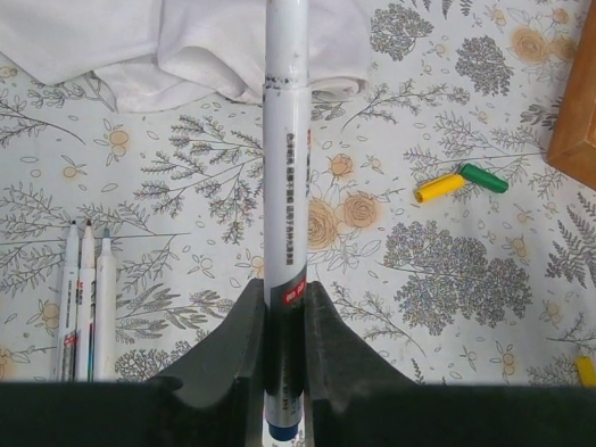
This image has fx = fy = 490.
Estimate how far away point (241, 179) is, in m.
0.37
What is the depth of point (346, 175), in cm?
39.2
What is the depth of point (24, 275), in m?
0.32
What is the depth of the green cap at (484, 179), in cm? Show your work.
Physical size ≈ 4.3 cm
Edge pixels: (460, 168), (506, 189)
Size in the image = √((506 − 460)² + (189 − 168)²) = 51 px
Depth = focal length × physical size / size in the image = 490 × 4.3 / 51 = 41.3 cm
